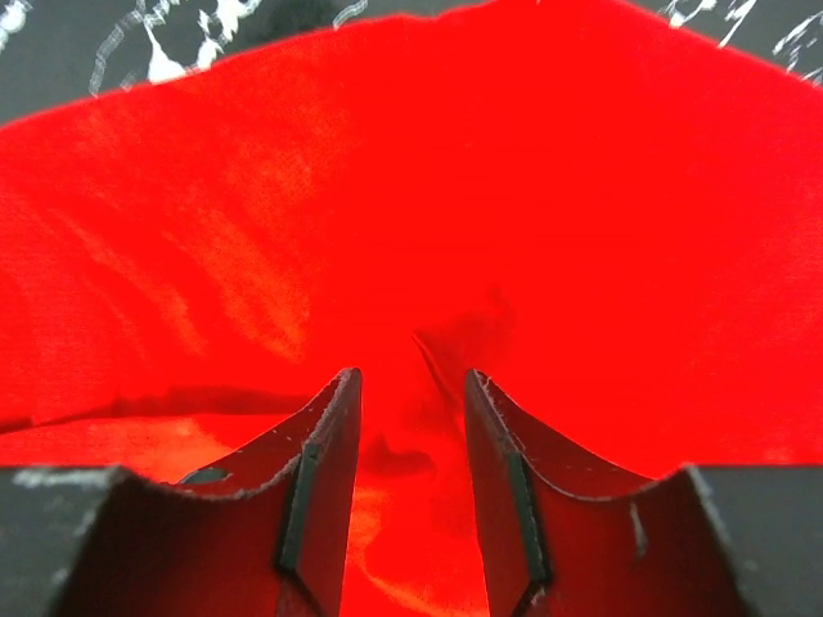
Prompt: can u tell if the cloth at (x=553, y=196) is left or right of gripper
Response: Right.

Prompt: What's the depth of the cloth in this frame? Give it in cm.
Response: Roughly 16.2 cm.

